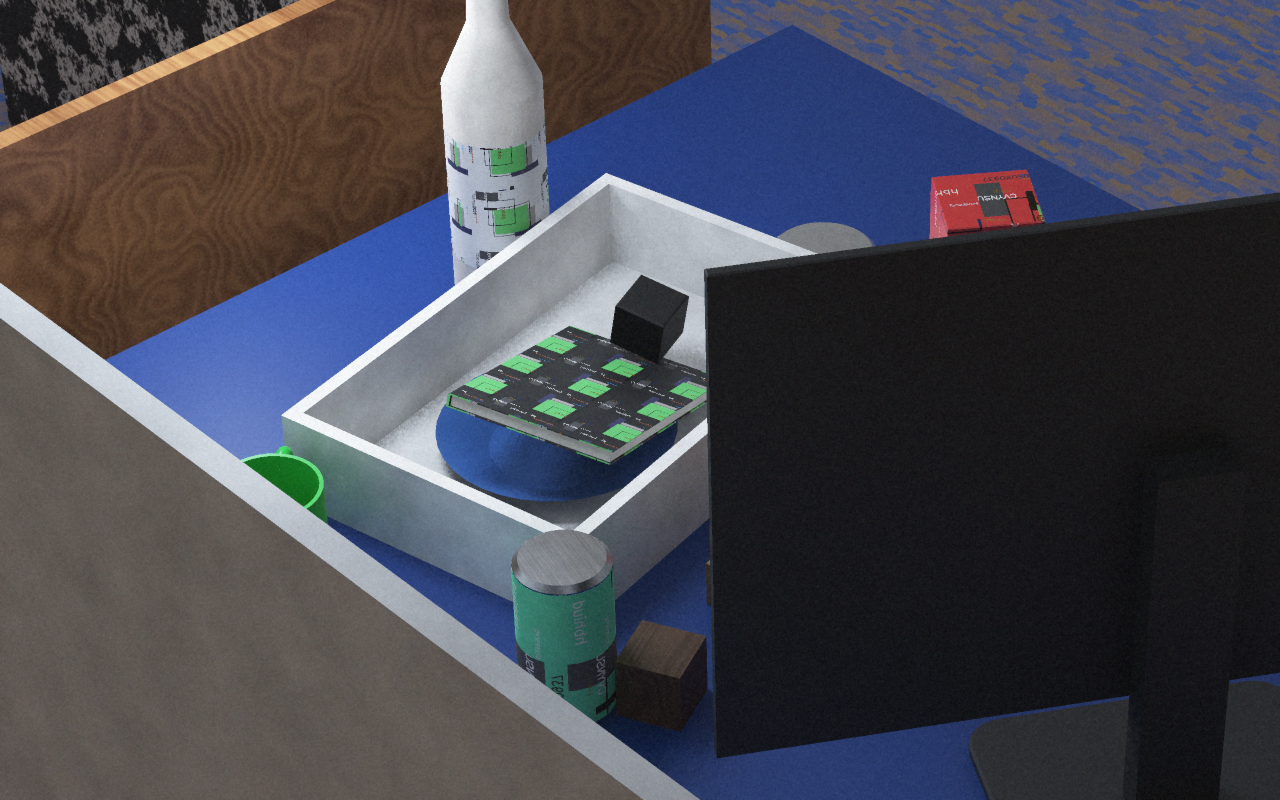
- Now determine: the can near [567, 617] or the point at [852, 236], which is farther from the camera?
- the point at [852, 236]
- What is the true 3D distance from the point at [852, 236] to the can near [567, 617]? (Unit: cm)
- 57 centimetres
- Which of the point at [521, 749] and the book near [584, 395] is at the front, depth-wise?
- the point at [521, 749]
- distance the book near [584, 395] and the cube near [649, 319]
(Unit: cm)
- 9 centimetres
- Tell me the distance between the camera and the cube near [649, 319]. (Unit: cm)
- 265 centimetres
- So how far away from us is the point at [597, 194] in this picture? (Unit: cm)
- 278 centimetres
